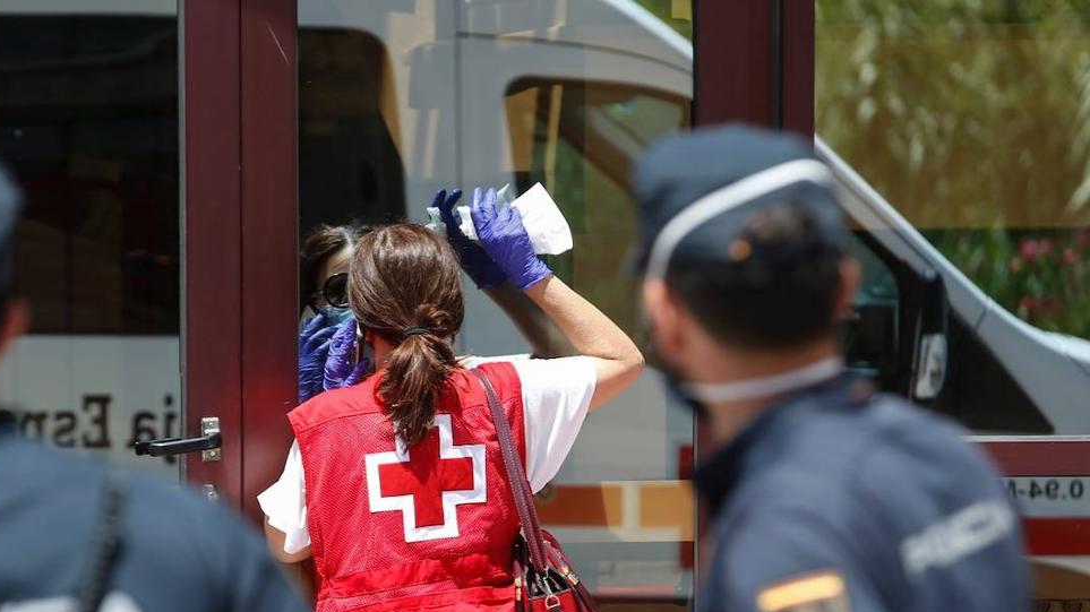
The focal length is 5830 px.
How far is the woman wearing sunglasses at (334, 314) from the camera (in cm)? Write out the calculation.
Edge pixels: (332, 226), (326, 390)
True size ~ 28.9 cm
Apparent size = sqrt((332 - 326)**2 + (390 - 226)**2) = 164 px
Depth = focal length * true size / apparent size = 5830 * 28.9 / 164 = 1027.4 cm
